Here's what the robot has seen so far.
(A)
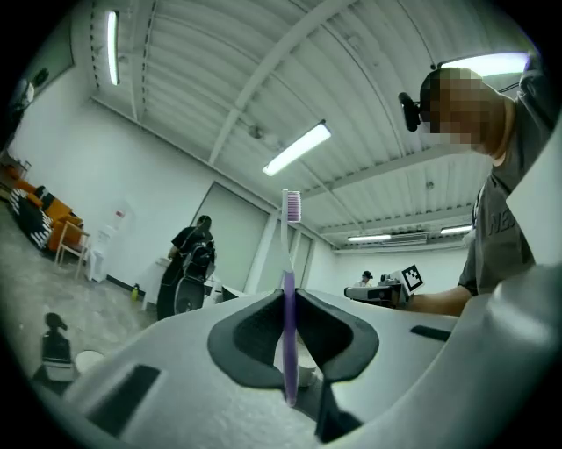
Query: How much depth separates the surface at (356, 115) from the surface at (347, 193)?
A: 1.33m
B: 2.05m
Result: A
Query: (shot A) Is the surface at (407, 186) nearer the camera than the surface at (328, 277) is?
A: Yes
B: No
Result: A
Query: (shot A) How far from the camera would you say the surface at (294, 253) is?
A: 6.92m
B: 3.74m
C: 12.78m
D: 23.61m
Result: B
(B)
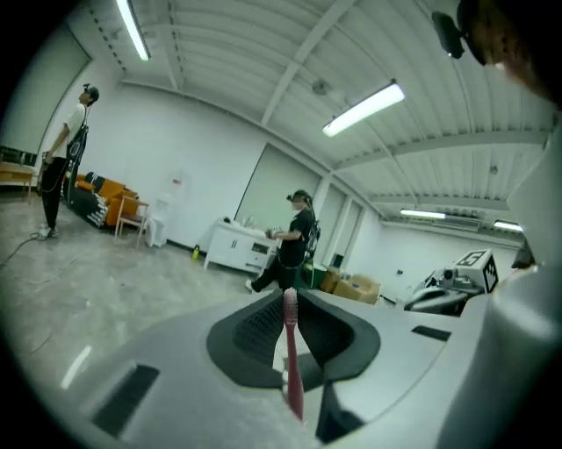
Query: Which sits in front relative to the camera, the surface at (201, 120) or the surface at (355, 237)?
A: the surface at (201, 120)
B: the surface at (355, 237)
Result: A
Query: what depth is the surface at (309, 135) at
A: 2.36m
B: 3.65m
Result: A
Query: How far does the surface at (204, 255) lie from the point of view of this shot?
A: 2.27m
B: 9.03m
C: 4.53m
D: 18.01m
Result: A
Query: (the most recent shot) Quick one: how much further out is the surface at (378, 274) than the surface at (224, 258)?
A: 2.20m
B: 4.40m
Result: A
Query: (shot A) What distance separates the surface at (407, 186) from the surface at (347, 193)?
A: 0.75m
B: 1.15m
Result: B
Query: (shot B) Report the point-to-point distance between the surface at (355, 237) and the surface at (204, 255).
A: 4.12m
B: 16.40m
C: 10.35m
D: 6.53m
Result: A
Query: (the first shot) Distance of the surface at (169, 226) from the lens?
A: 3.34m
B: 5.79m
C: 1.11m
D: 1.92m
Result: D
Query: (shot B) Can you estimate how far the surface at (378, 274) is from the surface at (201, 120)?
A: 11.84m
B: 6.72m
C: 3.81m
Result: B
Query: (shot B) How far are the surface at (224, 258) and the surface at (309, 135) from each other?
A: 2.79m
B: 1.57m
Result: A
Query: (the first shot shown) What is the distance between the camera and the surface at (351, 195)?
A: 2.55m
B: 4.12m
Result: A
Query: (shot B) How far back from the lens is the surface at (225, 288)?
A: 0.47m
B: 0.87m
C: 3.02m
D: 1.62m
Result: D
